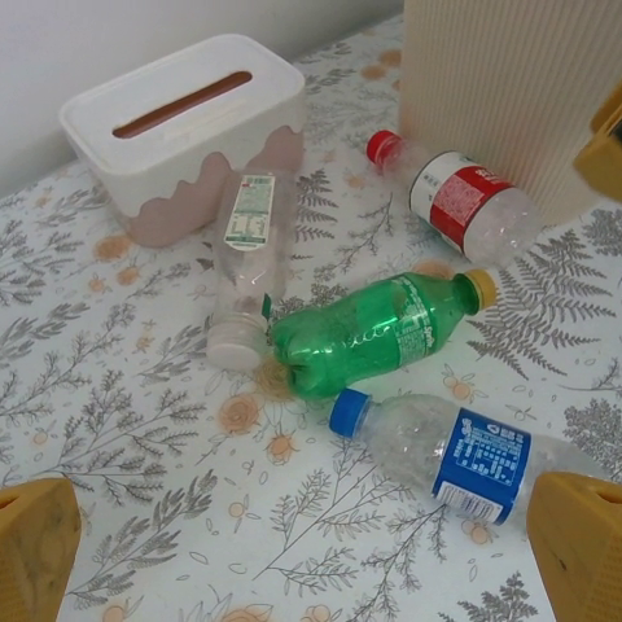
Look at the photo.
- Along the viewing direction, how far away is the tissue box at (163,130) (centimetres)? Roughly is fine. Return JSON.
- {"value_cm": 40}
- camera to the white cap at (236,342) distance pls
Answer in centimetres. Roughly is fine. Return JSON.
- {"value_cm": 35}
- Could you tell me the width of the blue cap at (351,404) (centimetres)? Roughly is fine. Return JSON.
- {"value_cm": 2}
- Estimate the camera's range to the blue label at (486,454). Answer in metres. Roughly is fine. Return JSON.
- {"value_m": 0.28}
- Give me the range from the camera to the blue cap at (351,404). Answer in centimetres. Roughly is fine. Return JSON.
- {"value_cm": 32}
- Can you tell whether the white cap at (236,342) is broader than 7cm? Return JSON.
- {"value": false}
